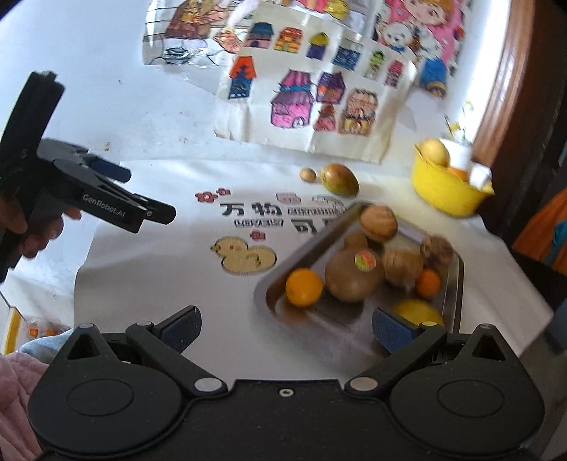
Q: From where this photo was taken, how far away is the lemon at <418, 310> in inches? Just the number.
A: 7.9
Q: From where this photo was taken, how far away is the grey metal tray at <457, 305> in inches? Just the number.
A: 10.6
Q: From where this photo was taken, how far away is the surface at <149, 154> in inches? Just the number.
A: 16.4
Q: From where this photo was taken, how far away is the kiwi at <353, 277> in inches? Just the number.
A: 9.3
Q: From where this photo was taken, how far away is the surface at <396, 259> in inches? Just the number.
A: 11.0
Q: From where this photo was taken, how far away is the surface at <285, 355> in inches? Just the number.
A: 8.1
Q: Need depth of the surface at <145, 86> from the camera. Use inches. Just the number.
A: 13.2
Q: Distance from the grey metal tray at <457, 305> to the kiwi at <353, 277> in inches? Just the number.
A: 6.3
